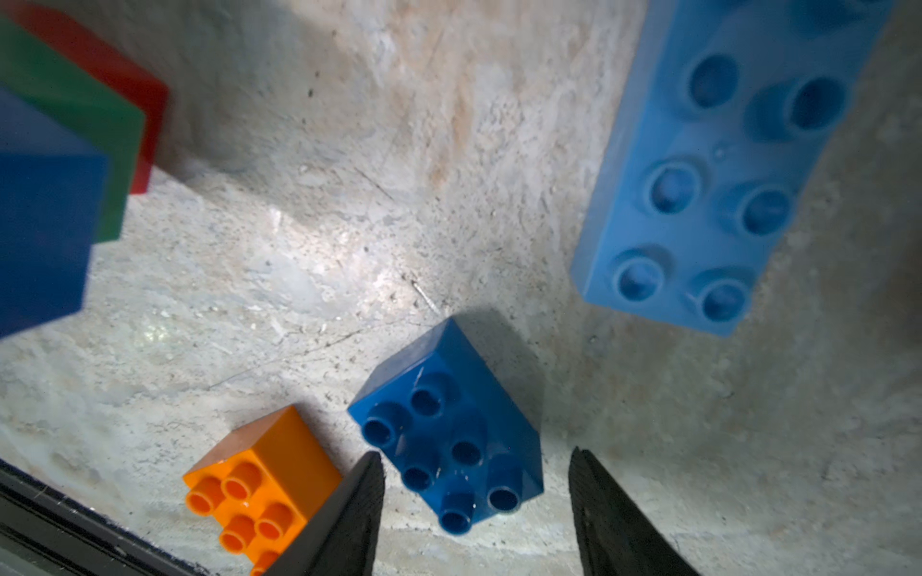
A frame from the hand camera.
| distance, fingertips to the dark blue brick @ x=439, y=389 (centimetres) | 3.4 |
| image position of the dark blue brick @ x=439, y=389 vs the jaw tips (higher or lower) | higher |
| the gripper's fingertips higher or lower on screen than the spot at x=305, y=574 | higher |
